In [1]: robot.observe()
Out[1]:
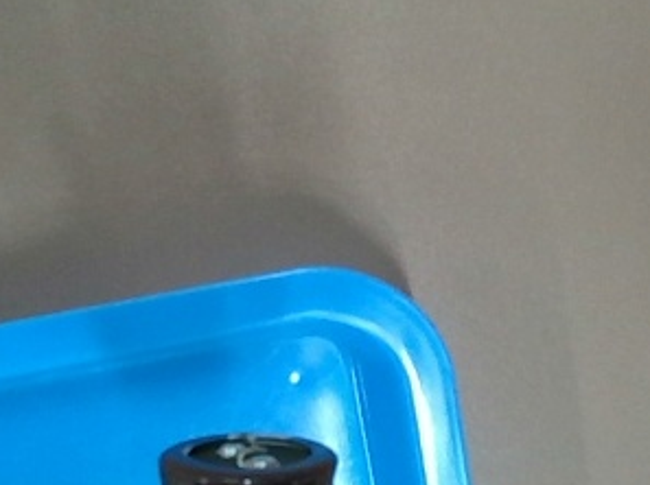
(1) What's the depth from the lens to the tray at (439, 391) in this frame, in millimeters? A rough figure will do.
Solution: about 219 millimetres
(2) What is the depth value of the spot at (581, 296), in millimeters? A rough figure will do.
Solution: about 254 millimetres
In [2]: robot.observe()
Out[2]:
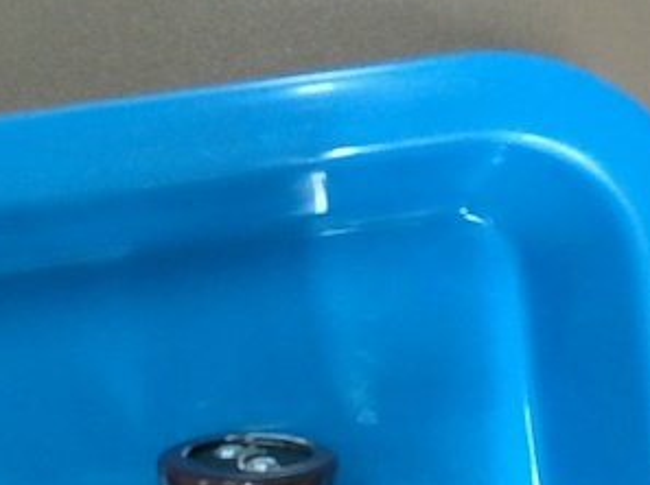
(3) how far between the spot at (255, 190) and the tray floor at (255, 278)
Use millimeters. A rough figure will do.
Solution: about 25 millimetres
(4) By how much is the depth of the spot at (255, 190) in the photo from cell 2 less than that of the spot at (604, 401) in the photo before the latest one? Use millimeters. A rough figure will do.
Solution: 126 millimetres
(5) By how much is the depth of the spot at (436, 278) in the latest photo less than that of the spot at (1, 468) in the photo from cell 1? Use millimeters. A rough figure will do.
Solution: 85 millimetres
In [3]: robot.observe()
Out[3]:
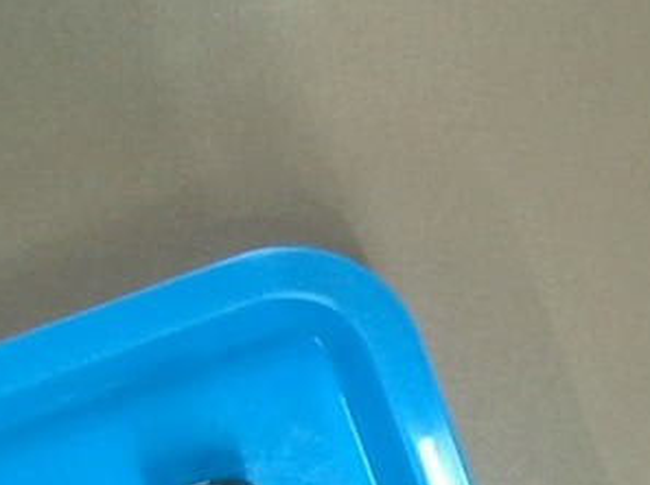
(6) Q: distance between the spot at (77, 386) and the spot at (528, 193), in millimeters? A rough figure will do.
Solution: about 142 millimetres
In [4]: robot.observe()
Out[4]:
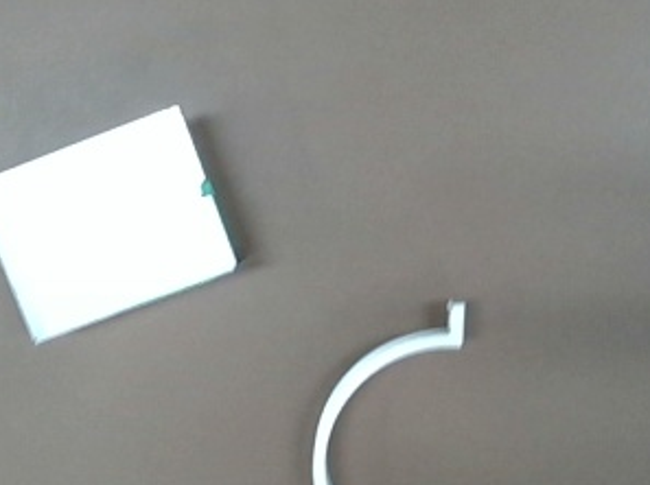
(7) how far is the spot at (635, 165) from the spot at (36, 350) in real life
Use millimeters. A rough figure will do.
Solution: about 390 millimetres
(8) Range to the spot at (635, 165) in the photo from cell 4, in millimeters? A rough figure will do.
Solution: about 513 millimetres
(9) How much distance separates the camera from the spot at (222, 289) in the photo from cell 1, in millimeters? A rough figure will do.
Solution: about 211 millimetres
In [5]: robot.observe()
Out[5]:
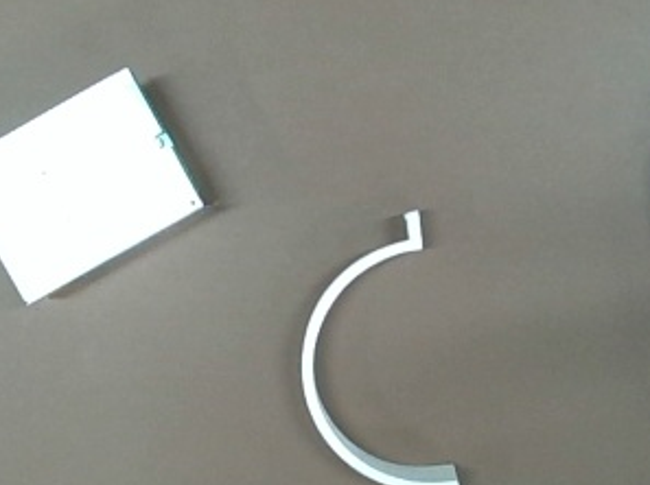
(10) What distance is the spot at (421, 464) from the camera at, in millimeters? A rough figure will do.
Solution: about 573 millimetres
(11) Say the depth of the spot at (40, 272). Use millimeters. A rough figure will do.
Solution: about 529 millimetres
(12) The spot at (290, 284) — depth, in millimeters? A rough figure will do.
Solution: about 568 millimetres
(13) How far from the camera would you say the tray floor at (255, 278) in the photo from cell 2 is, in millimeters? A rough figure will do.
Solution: about 153 millimetres
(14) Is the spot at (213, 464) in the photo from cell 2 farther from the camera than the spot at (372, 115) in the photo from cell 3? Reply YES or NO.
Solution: NO
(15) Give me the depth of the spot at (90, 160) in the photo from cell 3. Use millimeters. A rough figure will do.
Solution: about 248 millimetres
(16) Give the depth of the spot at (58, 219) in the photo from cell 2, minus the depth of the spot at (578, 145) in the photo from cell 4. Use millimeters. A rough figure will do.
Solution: -382 millimetres
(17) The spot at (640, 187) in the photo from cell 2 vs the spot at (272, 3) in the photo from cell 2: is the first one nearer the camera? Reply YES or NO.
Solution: YES
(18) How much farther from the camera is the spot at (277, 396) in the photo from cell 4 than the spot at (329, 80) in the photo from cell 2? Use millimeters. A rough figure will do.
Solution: 410 millimetres
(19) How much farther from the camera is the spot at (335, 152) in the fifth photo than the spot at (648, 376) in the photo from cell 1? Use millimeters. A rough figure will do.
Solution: 304 millimetres
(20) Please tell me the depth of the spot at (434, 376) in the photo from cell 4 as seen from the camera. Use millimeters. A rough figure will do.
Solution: about 530 millimetres
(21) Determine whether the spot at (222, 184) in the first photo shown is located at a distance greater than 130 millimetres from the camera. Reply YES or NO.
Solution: YES
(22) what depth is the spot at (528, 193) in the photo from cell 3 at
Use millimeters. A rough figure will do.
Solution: about 255 millimetres
